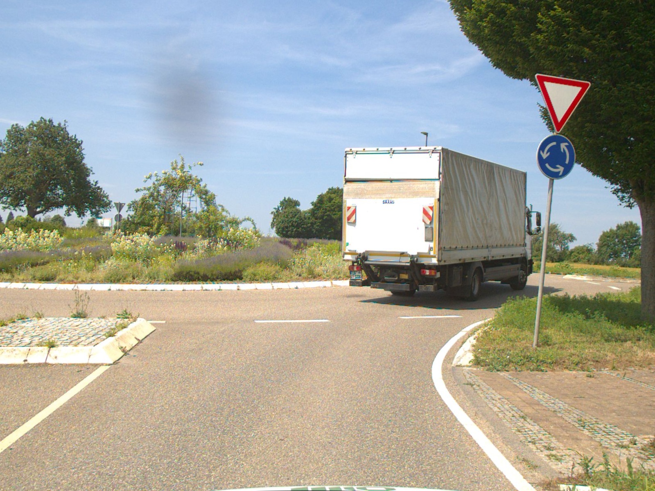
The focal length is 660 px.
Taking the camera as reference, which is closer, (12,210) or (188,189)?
(188,189)

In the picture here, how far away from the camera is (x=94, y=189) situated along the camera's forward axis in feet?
232

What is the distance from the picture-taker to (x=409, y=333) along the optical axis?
1139 cm

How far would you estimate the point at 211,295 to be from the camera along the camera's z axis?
1725 centimetres

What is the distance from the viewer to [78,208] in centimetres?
7213

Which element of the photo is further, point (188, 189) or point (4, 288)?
point (188, 189)

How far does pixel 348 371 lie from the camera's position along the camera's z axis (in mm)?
7913

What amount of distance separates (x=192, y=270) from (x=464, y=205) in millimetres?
8196

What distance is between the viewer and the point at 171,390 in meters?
6.66

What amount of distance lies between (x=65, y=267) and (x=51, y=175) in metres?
50.4

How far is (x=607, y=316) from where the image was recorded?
1109 cm

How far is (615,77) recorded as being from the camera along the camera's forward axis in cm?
1158

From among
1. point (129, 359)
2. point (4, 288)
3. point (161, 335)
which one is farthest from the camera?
point (4, 288)

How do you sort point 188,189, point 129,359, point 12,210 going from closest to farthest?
point 129,359, point 188,189, point 12,210

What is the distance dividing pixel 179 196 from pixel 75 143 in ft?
144

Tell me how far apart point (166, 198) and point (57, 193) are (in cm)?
4937

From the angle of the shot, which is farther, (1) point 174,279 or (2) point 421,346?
(1) point 174,279

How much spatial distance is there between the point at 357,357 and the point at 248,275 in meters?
11.5

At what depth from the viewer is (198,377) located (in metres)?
7.30

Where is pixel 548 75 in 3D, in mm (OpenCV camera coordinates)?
(3657, -2685, 11055)

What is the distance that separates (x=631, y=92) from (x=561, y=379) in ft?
14.9

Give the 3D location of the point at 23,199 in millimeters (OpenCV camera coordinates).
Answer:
(-32350, -4671, 69383)

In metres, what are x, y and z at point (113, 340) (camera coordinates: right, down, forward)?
(-2.84, 1.20, 8.69)
